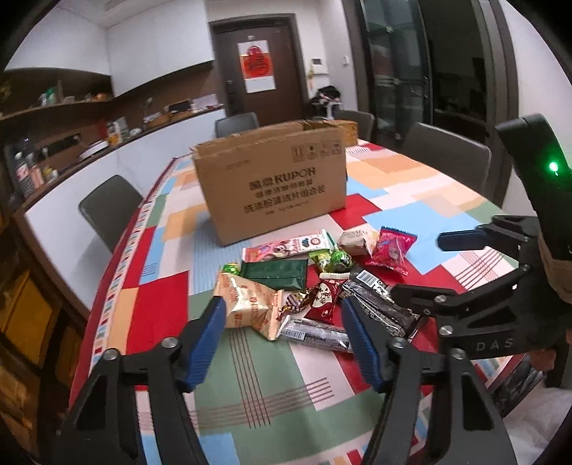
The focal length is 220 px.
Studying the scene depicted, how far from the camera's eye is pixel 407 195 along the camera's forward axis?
0.405m

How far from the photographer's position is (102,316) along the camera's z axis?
25.4 cm

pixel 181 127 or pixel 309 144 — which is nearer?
pixel 309 144

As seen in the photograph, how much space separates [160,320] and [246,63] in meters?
2.673

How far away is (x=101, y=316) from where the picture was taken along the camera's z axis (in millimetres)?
254

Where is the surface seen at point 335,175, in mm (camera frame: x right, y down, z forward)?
(85, -111, 341)

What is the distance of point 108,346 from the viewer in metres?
0.210

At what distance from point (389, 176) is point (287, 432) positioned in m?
0.553

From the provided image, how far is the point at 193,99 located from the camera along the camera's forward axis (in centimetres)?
176.8

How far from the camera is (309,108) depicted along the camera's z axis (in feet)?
7.175

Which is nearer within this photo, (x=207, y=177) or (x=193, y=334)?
(x=193, y=334)

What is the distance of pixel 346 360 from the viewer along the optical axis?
18.3cm

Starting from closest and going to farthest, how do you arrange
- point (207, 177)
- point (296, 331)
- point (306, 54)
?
1. point (296, 331)
2. point (207, 177)
3. point (306, 54)

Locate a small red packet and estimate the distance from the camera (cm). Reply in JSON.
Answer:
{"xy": [323, 298], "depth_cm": 22.0}

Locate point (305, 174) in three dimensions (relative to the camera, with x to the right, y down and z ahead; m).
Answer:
(0.032, -0.105, 0.321)

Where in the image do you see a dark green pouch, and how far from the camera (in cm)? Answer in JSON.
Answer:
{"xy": [277, 273], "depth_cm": 27.8}

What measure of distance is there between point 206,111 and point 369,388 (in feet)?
7.269

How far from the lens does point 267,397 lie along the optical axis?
16.5 centimetres

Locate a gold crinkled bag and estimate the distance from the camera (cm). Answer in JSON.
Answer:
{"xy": [247, 304], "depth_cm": 20.9}

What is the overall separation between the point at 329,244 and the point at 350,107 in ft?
7.250
